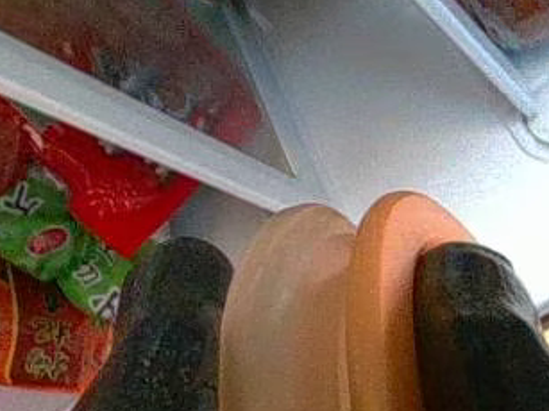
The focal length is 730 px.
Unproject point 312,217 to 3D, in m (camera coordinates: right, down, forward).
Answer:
(0.006, 0.002, 0.112)

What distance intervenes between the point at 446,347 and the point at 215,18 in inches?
20.36

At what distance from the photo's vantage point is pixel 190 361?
2.81 inches

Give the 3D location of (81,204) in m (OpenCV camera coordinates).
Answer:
(-0.112, 0.000, 0.424)

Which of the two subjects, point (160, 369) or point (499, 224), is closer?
point (160, 369)

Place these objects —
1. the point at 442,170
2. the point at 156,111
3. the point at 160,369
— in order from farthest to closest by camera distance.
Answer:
the point at 442,170, the point at 156,111, the point at 160,369

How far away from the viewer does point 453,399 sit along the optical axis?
0.068m

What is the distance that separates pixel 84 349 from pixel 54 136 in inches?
6.24

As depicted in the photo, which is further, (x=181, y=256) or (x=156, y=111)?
(x=156, y=111)

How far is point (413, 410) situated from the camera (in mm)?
73

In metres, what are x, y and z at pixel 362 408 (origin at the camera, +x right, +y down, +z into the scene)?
(0.009, 0.020, 0.071)

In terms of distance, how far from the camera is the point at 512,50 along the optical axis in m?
0.449

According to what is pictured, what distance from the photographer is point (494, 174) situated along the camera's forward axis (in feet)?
1.472

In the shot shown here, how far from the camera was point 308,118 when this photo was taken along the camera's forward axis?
20.80 inches

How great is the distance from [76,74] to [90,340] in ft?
0.737

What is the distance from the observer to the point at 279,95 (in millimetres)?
542

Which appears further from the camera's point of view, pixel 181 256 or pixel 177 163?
pixel 177 163

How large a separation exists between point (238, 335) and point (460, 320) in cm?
2.6

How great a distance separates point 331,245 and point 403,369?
0.094 ft

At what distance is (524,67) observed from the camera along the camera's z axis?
44.6cm

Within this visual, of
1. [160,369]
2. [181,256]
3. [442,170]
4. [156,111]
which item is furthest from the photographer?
[442,170]

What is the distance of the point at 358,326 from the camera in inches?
3.06
